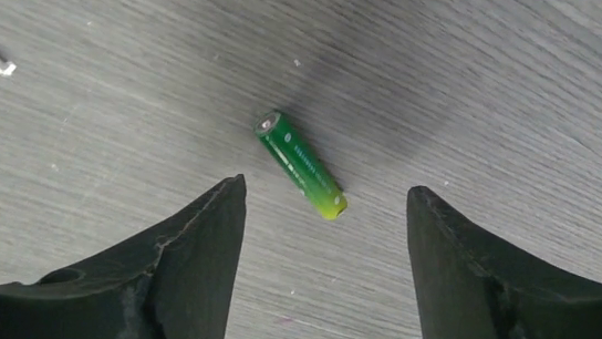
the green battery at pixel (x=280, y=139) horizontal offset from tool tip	left 1.3 cm
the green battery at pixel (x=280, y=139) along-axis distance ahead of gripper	1.0 cm
